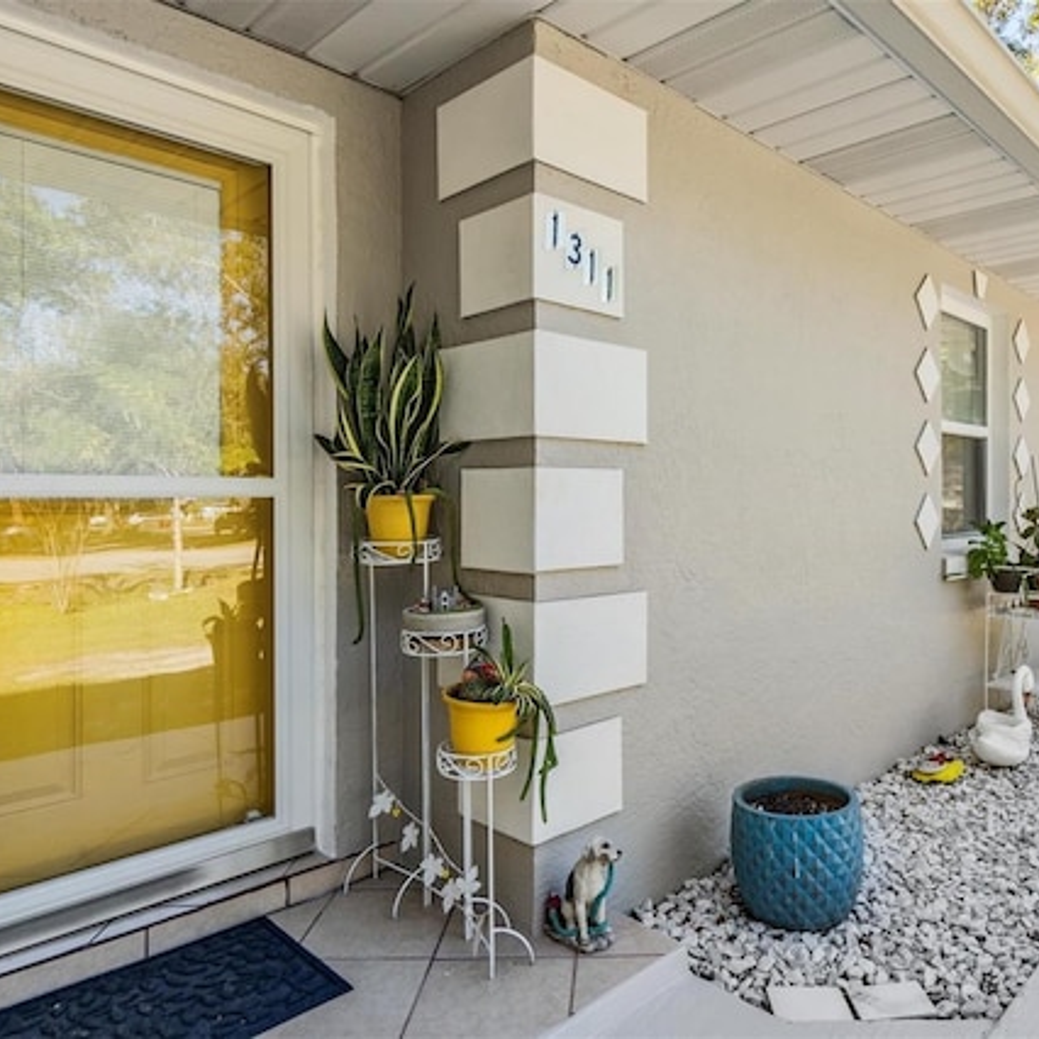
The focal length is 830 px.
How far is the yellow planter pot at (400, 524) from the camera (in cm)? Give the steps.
Opposite edges: (364, 514), (432, 514)
Real span ≈ 17.4 cm
Span in pixels = 432 - 364 = 68 px
Depth = focal length * real span / span in pixels = 830 * 17.4 / 68 = 212.4 cm
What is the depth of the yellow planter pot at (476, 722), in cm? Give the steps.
Opposite edges: (447, 720), (518, 720)
Real span ≈ 16.5 cm
Span in pixels = 518 - 447 = 71 px
Depth = focal length * real span / span in pixels = 830 * 16.5 / 71 = 192.9 cm
